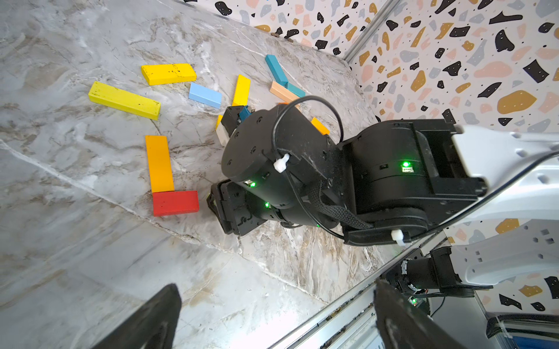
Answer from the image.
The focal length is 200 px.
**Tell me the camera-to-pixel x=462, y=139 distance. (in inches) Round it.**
6

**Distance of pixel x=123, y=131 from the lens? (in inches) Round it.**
12

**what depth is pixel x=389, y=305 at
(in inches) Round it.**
3

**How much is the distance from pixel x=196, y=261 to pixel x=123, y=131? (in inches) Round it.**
9

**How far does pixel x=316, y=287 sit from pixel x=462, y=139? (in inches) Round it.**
12

